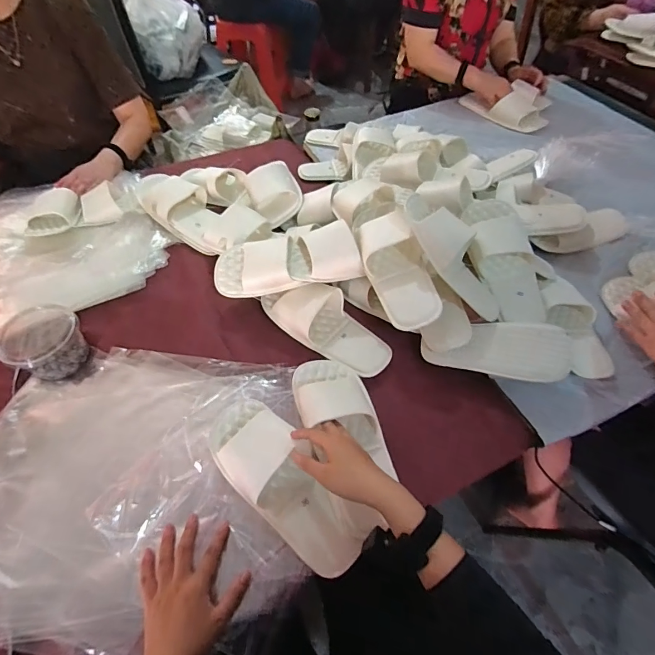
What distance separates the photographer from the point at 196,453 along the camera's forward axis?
0.557m

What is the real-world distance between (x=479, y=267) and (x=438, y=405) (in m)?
0.247

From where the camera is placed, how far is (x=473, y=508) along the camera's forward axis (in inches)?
42.97

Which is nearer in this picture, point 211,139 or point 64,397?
point 64,397

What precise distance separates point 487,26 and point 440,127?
1.047 feet

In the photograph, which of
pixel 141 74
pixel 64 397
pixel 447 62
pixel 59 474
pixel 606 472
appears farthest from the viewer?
pixel 141 74

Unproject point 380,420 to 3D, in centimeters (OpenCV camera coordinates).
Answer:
(8.2, 14.5, 60.1)

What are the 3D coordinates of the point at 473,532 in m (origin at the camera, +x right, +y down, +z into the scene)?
(0.386, 0.544, 1.028)

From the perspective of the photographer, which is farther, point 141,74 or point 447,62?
point 141,74

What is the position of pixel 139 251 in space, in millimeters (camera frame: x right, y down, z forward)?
(-377, -152, 777)

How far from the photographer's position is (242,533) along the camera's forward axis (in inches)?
20.10

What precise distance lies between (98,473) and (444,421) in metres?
0.517

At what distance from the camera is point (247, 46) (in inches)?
83.51

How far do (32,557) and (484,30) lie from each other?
150.8cm

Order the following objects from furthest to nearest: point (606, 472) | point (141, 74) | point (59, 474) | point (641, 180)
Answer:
point (141, 74), point (641, 180), point (606, 472), point (59, 474)

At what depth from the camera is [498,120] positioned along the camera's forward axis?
1.050 metres

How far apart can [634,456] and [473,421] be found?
286 mm

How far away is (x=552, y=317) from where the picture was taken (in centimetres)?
67.8

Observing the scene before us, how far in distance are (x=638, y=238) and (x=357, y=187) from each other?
1.870 ft

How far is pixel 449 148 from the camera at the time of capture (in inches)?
37.15

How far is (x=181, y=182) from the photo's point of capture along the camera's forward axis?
0.851 m

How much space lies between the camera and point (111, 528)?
47.1 centimetres

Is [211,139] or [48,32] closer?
[48,32]
